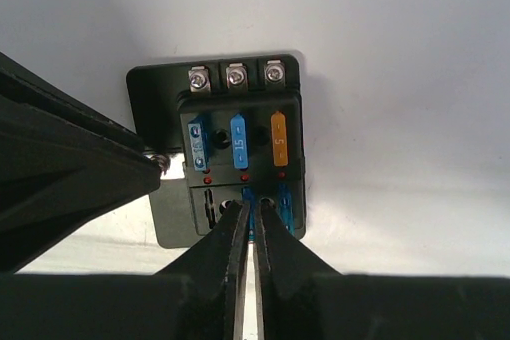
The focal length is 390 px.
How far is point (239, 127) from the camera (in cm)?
14.3
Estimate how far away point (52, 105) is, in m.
0.12
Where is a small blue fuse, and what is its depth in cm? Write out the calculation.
Position in the image: (196, 129)
Edges: (195, 120), (202, 171)
Size in the image = sqrt((202 - 195)^2 + (171 - 120)^2) = 51 px
Real size: about 2.0 cm
Distance = focal length * real size / size in the image = 390 * 2.0 / 51 = 15.3 cm
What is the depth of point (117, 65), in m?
0.16
